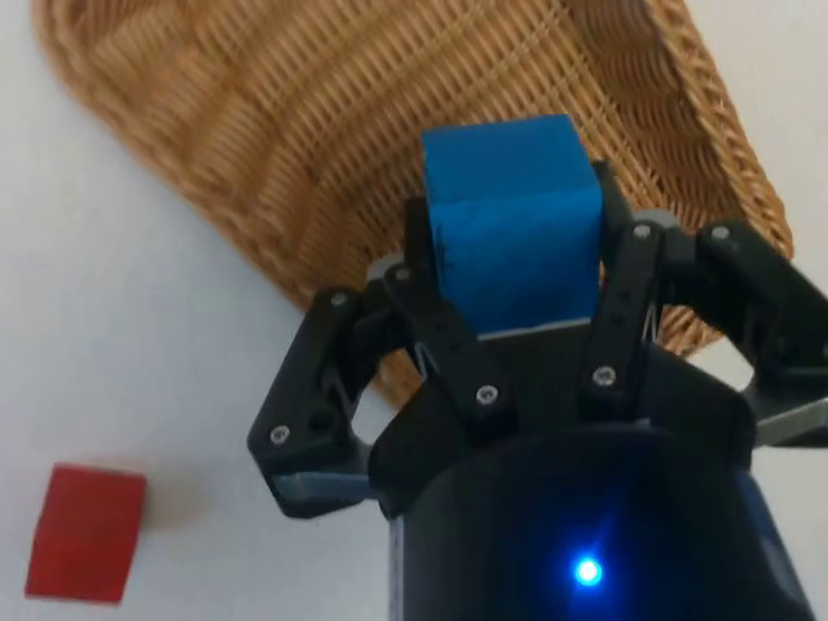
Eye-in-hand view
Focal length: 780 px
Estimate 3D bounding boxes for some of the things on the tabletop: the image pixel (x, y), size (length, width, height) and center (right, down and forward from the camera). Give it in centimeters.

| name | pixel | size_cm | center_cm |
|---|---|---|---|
| red cube | [86, 538] | [4.8, 4.7, 5.0] | [-17.5, 11.9, 42.7] |

